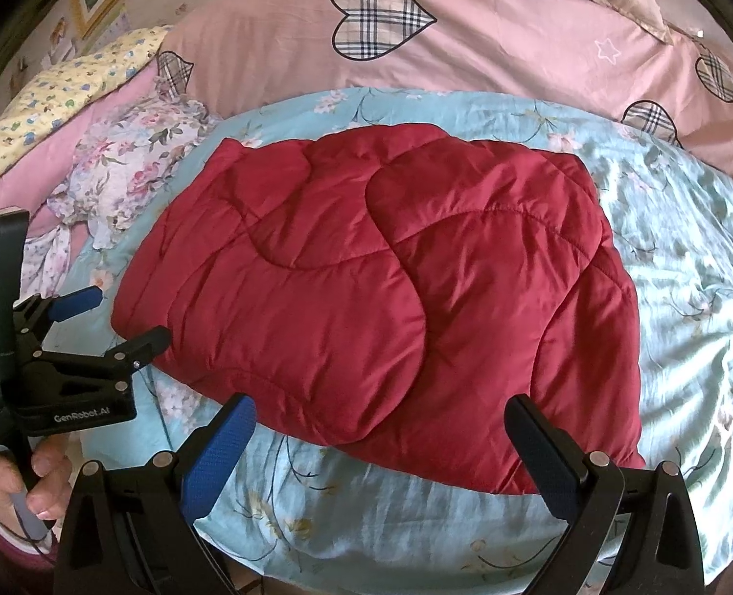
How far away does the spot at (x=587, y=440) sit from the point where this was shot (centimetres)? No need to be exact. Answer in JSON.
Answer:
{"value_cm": 11}
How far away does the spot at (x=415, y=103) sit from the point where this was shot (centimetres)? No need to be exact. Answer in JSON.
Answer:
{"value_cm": 46}
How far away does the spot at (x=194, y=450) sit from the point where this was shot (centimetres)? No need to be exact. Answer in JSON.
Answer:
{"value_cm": 7}
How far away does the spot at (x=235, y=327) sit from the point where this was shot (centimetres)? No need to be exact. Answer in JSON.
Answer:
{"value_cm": 19}
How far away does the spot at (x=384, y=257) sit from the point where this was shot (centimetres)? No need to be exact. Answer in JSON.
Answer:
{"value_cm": 19}
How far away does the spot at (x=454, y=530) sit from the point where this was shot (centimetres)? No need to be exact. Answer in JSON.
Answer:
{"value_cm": 15}
